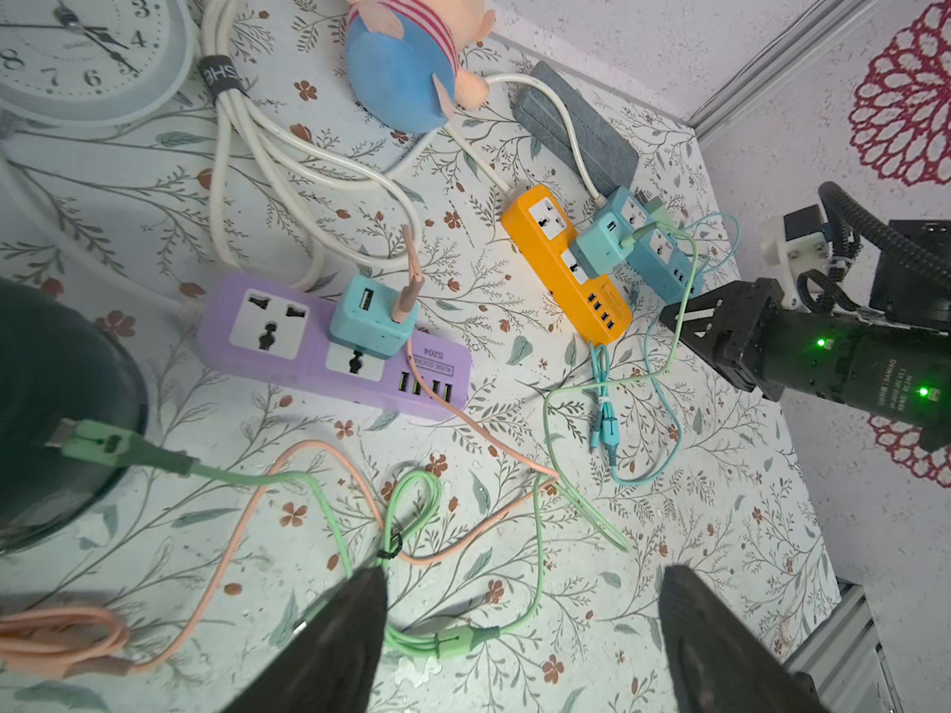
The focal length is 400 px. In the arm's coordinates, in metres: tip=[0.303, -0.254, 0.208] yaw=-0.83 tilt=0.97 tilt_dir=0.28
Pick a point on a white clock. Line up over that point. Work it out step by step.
White clock: at (77, 50)
Going straight down, the gripper lands at: (359, 546)
Gap right in the image: about -0.170 m
Gap up in the image: about 0.211 m
Image right, in the arm's axes = (cos(yaw), sin(yaw)) = (cos(-0.83), sin(-0.83)) = (0.675, -0.738)
Image up, in the arm's axes = (-sin(yaw), cos(yaw)) = (0.738, 0.675)
Move = gap right * image right + gap up * image up = -0.170 * (0.675, -0.738) + 0.211 * (0.738, 0.675) = (0.041, 0.268) m
Goal = tip + move = (0.303, -0.254) + (0.041, 0.268) = (0.344, 0.014) m
Distance to move = sqrt(0.041^2 + 0.268^2) = 0.271 m
Lined up already (within 0.02 m)? 0.271 >= 0.02, so no
